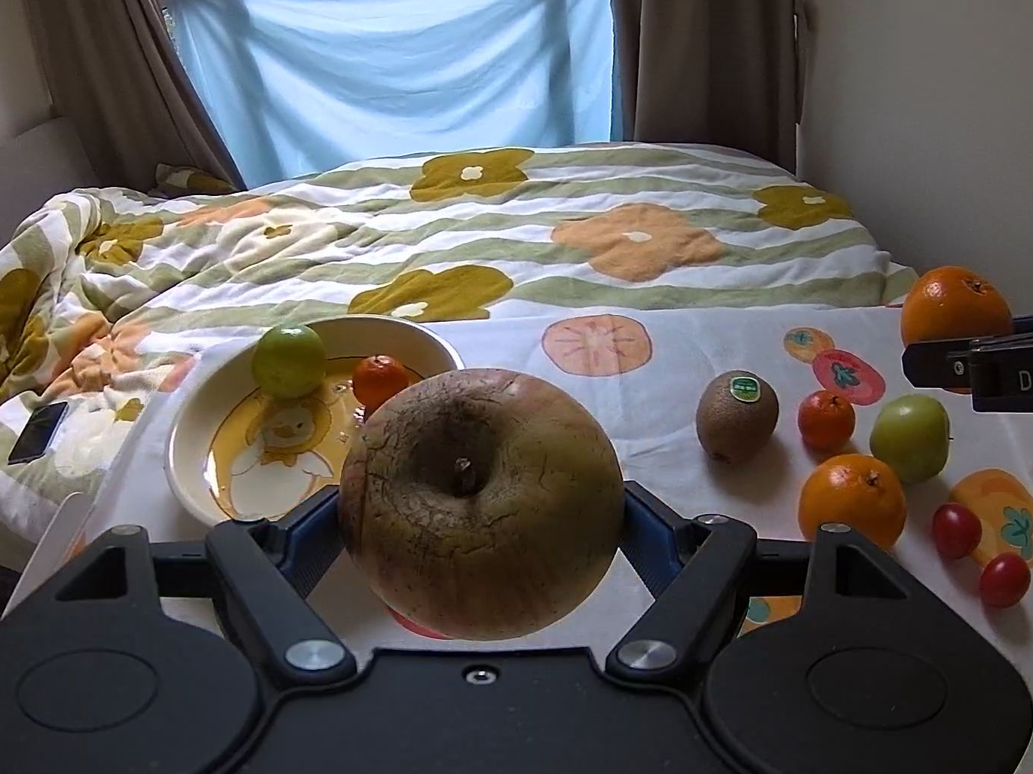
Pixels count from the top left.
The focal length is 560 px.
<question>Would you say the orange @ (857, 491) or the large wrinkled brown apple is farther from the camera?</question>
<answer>orange</answer>
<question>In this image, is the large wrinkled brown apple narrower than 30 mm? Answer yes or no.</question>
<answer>no</answer>
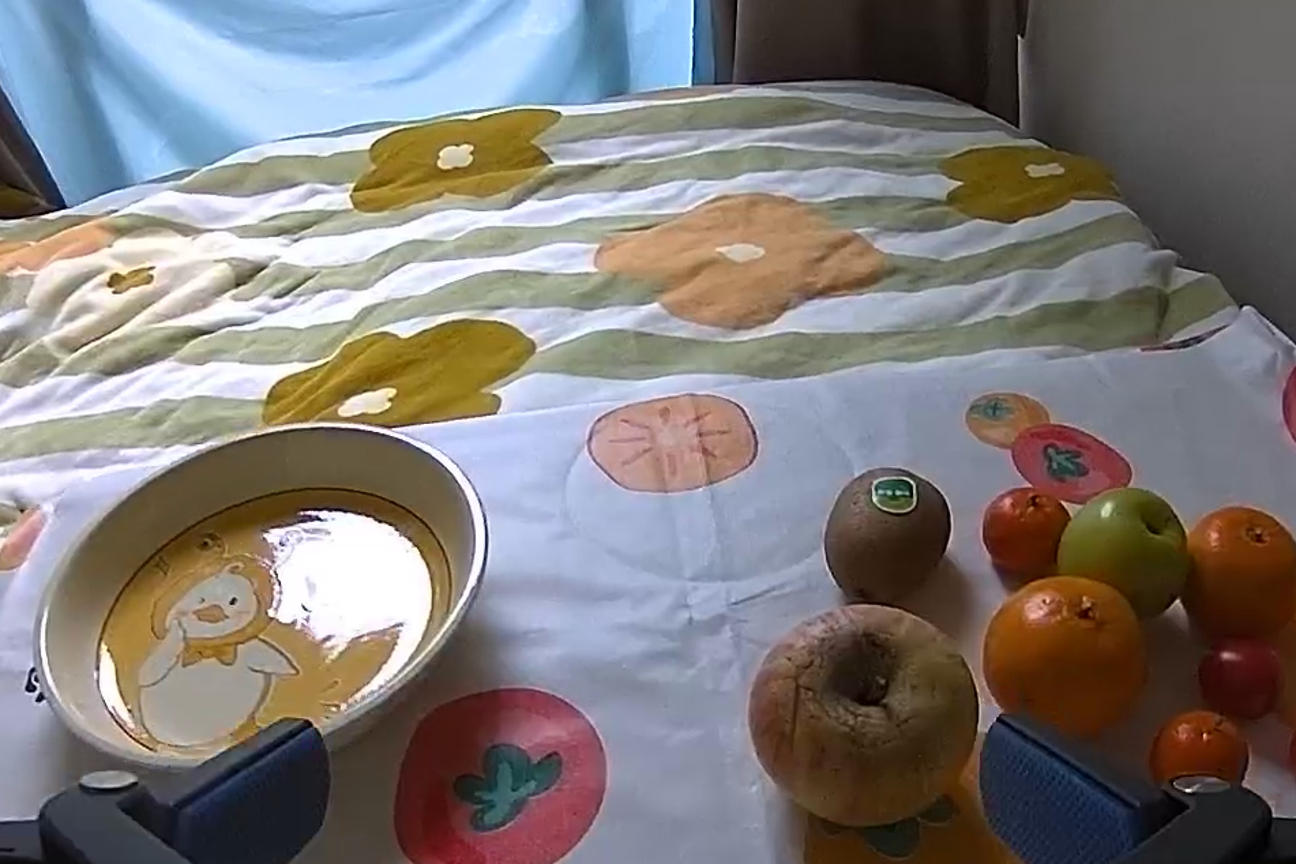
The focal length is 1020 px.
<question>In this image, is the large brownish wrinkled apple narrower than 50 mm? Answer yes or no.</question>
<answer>no</answer>
